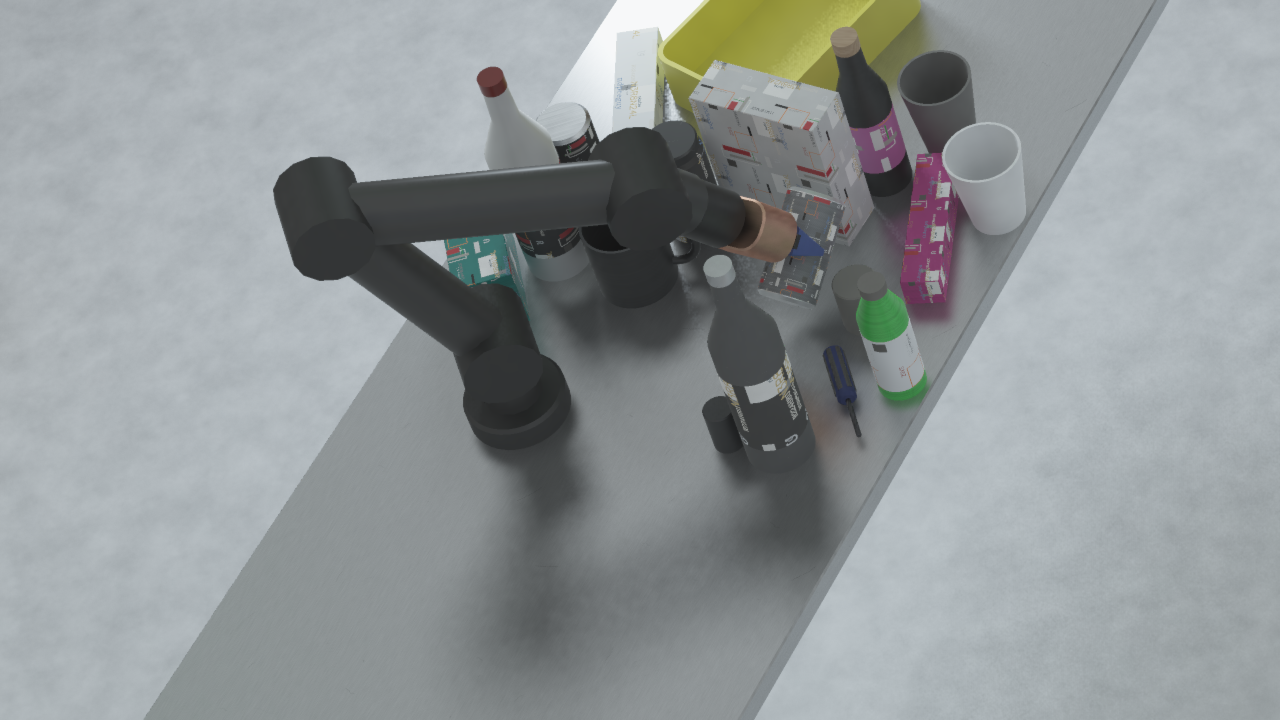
Between the cylinder seen at (721, 425) and the bottle seen at (870, 118), the distance is 39cm.
Relative to the camera, the can seen at (804, 271) sits at a depth of 494cm.
The real-world distance between the spot at (421, 150) and the box seen at (780, 140) is approximately 166cm.
From the lens, the bottle seen at (870, 118) is about 501cm away.
In this image, the depth of the spot at (716, 17) is roughly 528cm.
Looking through the camera, the cylinder seen at (721, 425) is about 489cm away.
In camera coordinates, the box seen at (780, 140) has a depth of 497cm.
